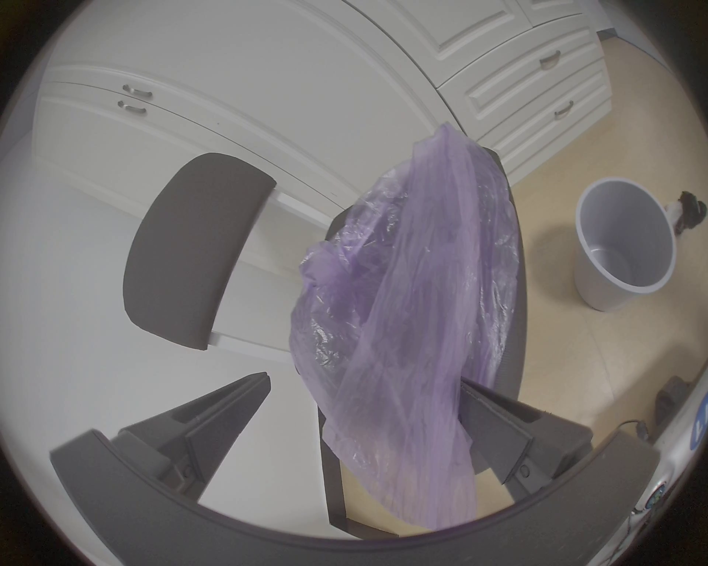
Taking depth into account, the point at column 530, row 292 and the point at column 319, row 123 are 698 millimetres apart.
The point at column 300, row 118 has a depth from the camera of 335 millimetres.
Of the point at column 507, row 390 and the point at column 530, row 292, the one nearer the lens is the point at column 507, row 390.
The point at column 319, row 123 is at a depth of 352 millimetres.
